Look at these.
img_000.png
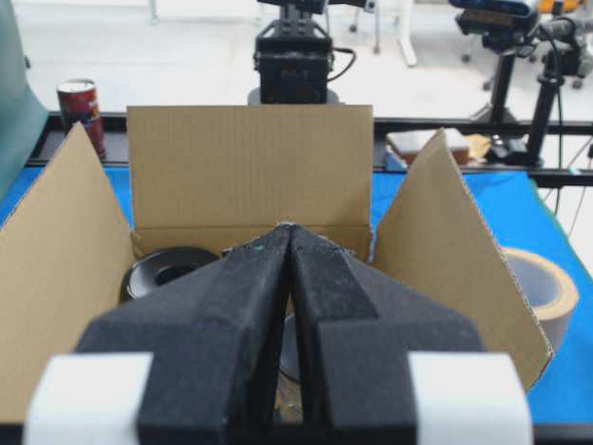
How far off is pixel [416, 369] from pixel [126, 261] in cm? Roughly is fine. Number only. 45
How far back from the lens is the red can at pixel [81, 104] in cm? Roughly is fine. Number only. 71
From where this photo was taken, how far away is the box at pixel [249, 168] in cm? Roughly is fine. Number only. 48
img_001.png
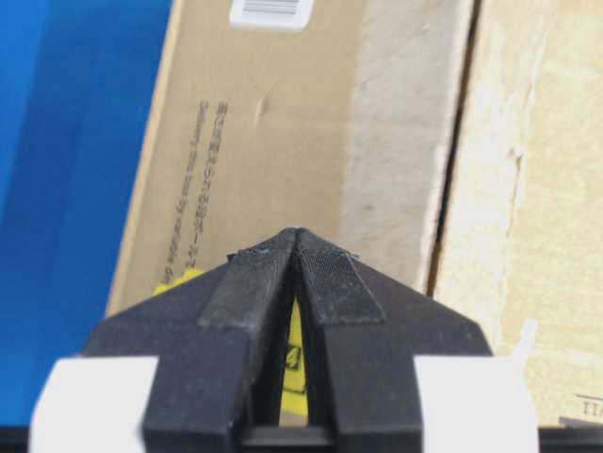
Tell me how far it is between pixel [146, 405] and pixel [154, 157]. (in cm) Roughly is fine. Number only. 15
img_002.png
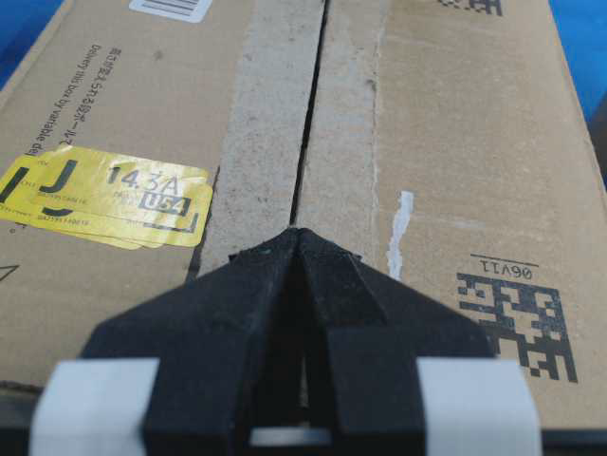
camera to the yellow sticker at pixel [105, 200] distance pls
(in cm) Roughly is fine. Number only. 17
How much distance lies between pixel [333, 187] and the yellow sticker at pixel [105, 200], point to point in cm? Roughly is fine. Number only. 7
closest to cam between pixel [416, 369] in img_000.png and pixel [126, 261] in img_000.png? pixel [416, 369] in img_000.png
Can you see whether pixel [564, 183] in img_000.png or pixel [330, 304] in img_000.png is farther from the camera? pixel [564, 183] in img_000.png
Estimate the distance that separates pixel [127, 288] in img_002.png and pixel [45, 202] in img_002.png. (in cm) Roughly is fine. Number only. 3
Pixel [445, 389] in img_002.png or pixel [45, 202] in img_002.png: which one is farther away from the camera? pixel [45, 202] in img_002.png
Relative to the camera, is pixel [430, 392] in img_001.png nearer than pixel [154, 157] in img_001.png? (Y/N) Y
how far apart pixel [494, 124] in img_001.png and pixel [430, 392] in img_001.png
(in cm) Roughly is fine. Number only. 16
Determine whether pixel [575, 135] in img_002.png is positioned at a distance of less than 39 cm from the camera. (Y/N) Y
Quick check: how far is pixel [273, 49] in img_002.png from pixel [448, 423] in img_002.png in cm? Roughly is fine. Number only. 16
